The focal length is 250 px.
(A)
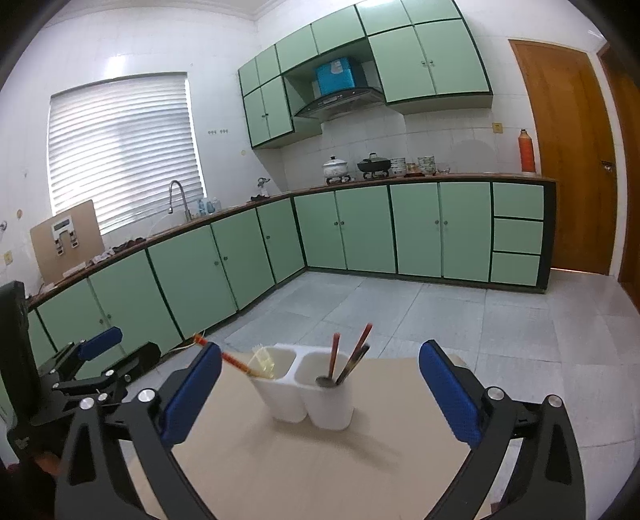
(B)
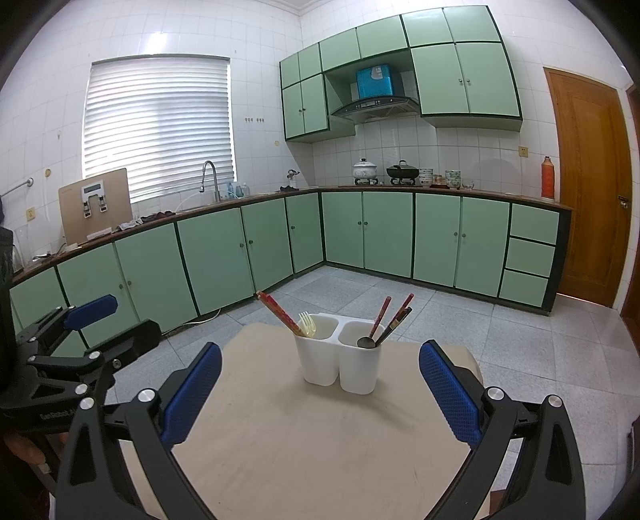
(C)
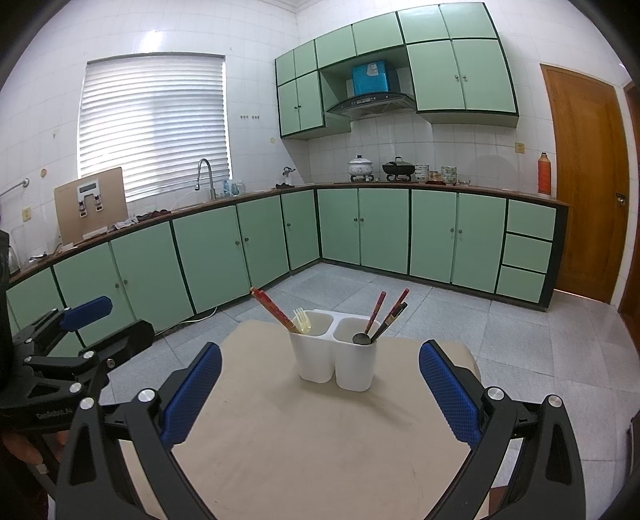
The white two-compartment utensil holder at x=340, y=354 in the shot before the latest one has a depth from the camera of 38 cm.
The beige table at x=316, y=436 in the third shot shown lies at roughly 33 cm from the camera.
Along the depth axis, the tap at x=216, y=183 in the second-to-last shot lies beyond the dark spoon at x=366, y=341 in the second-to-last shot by 154 cm.
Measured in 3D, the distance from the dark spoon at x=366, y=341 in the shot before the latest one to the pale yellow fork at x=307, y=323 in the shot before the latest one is 13 cm.
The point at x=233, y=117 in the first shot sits 214 cm from the camera.
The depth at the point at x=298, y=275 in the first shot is 244 cm.
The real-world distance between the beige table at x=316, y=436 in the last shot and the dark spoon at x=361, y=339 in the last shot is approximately 17 cm.
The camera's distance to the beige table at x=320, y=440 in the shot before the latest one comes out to 32 cm.
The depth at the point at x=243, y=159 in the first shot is 234 cm.
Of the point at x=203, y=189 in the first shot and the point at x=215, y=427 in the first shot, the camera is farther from the point at x=203, y=189 in the first shot.
